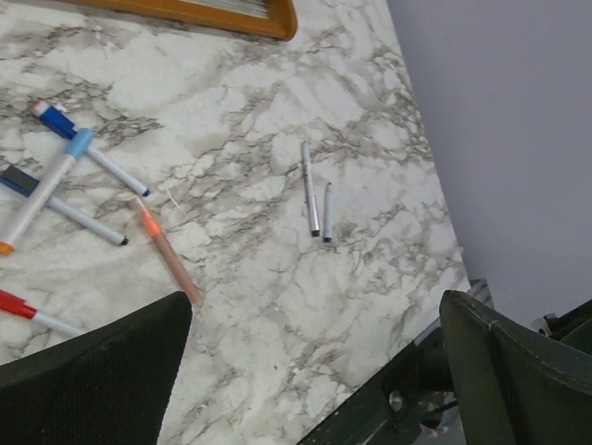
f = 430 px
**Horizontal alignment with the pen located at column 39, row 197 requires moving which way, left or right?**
Left for the pen located at column 39, row 197.

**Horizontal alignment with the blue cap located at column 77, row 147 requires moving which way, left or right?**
Left for the blue cap located at column 77, row 147.

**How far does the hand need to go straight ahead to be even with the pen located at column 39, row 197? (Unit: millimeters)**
159 mm in the pointing direction.

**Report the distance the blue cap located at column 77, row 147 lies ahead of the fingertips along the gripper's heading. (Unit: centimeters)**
21.0 cm more.

